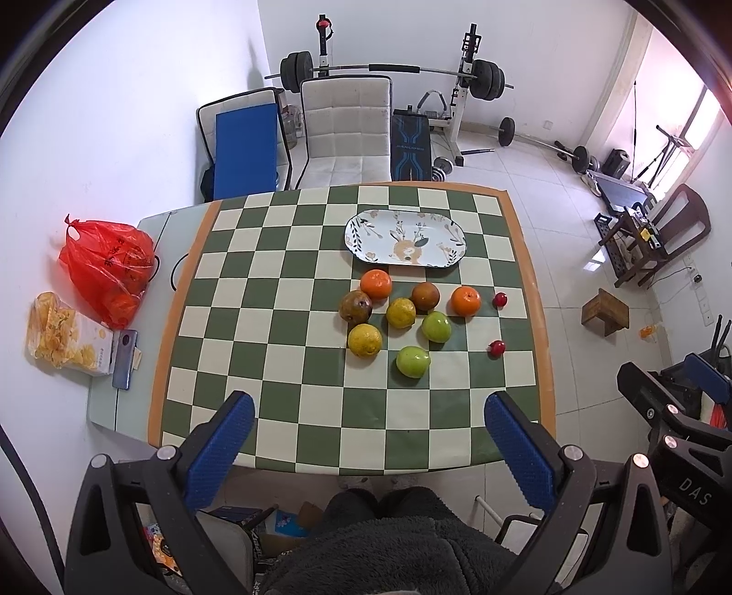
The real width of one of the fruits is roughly 5.8 cm.
